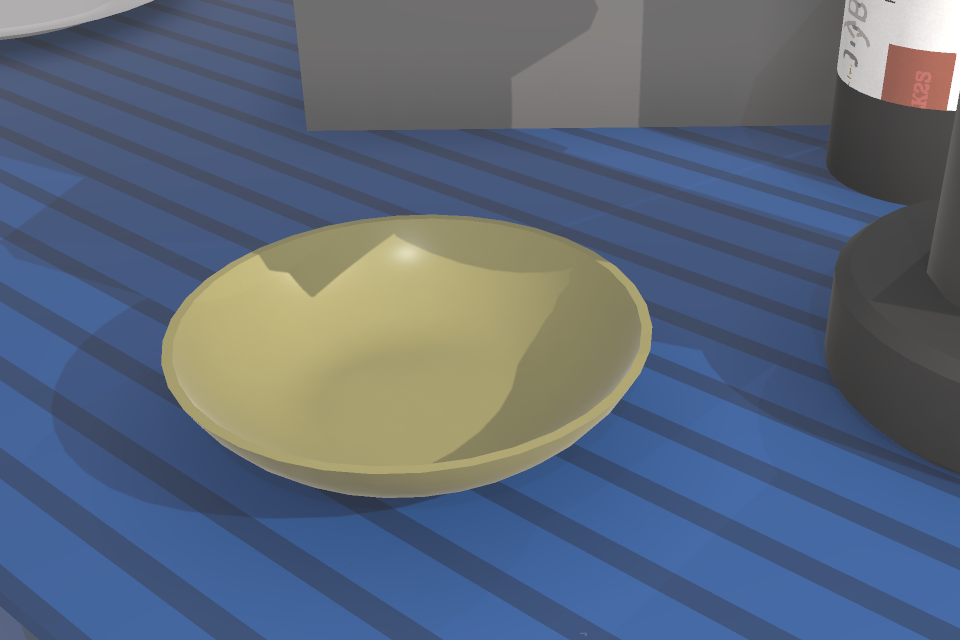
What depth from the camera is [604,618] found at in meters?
0.298

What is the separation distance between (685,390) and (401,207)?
0.530 feet

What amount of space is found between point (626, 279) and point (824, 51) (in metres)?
0.219

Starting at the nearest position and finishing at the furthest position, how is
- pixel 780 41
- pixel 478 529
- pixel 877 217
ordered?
1. pixel 478 529
2. pixel 877 217
3. pixel 780 41

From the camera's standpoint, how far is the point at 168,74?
24.86 inches

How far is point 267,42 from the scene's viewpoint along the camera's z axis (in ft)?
2.199

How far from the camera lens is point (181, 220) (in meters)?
0.488

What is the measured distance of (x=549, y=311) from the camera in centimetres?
39.2

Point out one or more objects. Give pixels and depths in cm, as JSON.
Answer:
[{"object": "bowl", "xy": [407, 352], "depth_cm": 39.4}]

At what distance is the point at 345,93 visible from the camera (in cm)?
55.3

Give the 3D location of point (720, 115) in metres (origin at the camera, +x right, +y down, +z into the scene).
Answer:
(0.107, -0.091, 0.552)

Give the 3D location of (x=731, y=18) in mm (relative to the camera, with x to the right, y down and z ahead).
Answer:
(107, -128, 529)

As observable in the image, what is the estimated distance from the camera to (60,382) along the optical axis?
1.285 feet

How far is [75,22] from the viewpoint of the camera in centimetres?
66.2

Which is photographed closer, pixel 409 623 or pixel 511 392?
pixel 409 623

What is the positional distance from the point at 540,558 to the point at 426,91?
28.8 centimetres

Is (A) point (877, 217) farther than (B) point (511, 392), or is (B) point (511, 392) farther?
(A) point (877, 217)

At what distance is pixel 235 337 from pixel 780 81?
0.286 metres
